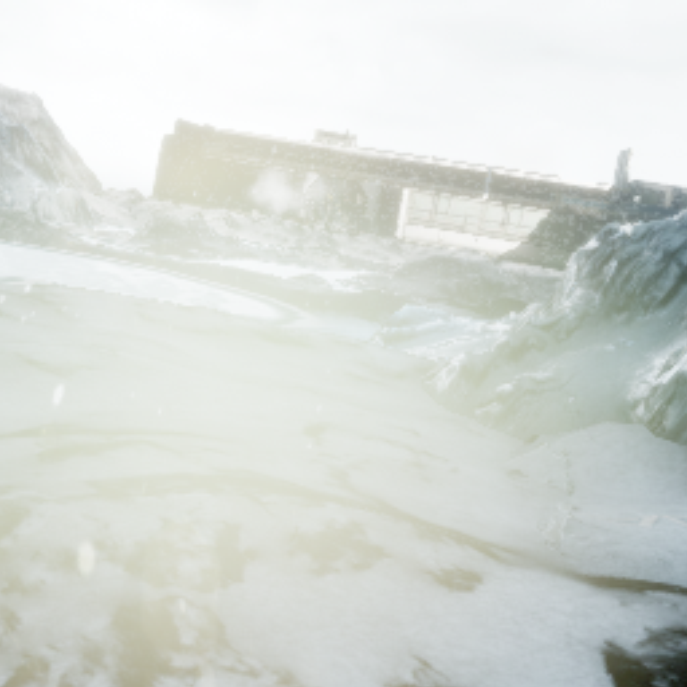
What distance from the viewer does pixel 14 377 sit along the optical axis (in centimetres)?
1005

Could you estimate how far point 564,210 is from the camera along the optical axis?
45.6m

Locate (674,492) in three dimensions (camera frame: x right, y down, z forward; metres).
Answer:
(3.26, 1.42, 9.80)

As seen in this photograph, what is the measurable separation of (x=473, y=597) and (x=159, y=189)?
1748 inches

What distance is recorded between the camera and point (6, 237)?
24.4 m

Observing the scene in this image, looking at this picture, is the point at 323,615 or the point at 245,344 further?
the point at 245,344

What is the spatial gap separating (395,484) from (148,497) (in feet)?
10.4

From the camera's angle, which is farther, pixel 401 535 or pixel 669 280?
pixel 669 280

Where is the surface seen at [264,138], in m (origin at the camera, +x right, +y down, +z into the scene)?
(-4.82, -12.24, 49.64)

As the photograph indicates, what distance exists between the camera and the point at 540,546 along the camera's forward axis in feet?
26.7

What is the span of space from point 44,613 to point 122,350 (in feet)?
25.9

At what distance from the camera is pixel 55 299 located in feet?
51.2

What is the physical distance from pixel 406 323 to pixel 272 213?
29.0 metres

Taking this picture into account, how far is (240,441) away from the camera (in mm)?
9044

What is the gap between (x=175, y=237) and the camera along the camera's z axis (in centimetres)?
3193

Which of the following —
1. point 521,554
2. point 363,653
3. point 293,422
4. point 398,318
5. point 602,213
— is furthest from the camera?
point 602,213

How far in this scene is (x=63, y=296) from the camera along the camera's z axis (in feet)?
51.9

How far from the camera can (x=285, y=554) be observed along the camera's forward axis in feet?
19.1

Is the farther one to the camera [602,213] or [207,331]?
[602,213]

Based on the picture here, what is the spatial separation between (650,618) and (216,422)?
495 centimetres

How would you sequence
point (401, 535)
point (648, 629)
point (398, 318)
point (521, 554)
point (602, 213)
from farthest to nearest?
point (602, 213) > point (398, 318) > point (521, 554) > point (401, 535) > point (648, 629)

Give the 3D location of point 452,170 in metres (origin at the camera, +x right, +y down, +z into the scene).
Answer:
(5.70, -9.75, 48.15)

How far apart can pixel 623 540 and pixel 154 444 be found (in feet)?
13.5
